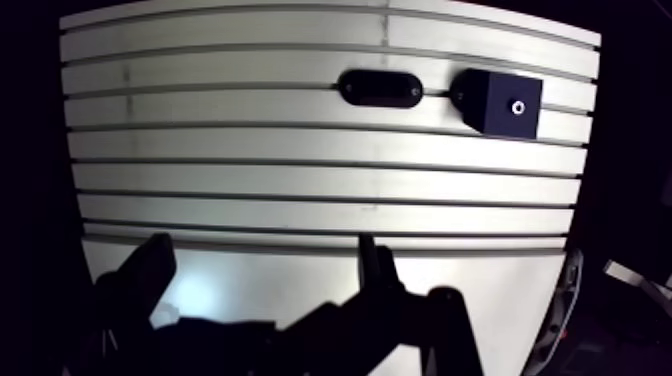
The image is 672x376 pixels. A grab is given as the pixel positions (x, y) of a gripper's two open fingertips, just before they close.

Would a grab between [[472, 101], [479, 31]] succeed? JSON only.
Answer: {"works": false, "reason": "finger_hits_object"}

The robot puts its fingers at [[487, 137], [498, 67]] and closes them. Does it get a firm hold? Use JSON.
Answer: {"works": true}

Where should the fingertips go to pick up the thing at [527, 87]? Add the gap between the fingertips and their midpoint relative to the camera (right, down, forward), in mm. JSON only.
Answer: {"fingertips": [[494, 138], [502, 66]], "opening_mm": 90, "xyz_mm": [201, -115, 421]}

